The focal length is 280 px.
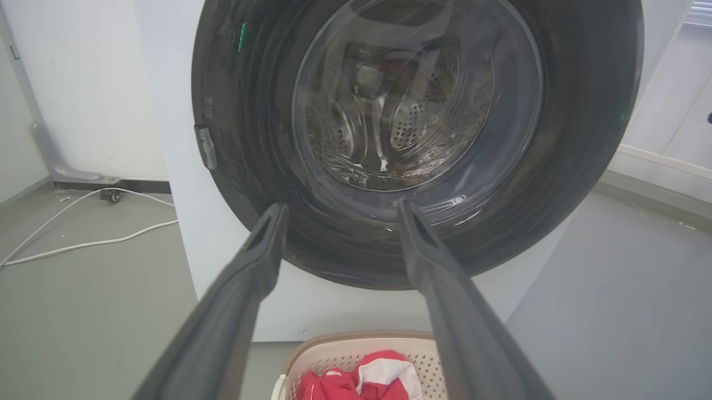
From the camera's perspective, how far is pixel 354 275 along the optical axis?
0.42m

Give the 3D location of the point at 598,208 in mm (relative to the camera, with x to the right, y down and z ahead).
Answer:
(1113, 41, 1245)

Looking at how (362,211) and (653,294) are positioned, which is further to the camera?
(653,294)

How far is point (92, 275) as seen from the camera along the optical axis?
67.1 cm

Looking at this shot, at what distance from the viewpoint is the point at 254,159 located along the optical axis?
319 millimetres

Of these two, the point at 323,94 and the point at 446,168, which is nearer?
the point at 323,94

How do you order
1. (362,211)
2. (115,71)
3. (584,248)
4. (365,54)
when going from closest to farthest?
(365,54) → (362,211) → (115,71) → (584,248)

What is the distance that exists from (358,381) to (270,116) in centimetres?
42.4

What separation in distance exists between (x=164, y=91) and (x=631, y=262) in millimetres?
1368

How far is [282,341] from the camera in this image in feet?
1.89

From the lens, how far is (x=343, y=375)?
0.43 m

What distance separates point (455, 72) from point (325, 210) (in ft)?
0.80

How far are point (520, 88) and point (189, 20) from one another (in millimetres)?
368

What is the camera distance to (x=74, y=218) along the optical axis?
2.728ft

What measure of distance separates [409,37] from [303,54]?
121 millimetres

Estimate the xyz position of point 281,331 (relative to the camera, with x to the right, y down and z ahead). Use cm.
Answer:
(-14.3, 25.1, 53.2)

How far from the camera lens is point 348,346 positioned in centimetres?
45.7

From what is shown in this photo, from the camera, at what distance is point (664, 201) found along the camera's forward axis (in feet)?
4.32

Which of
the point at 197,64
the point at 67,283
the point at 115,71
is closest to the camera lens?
the point at 197,64

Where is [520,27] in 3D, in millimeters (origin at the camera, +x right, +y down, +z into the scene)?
(174, -183, 282)

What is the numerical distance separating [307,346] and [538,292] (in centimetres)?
69.2

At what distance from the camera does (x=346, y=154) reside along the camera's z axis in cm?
38.7

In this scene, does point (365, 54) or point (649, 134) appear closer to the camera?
point (365, 54)
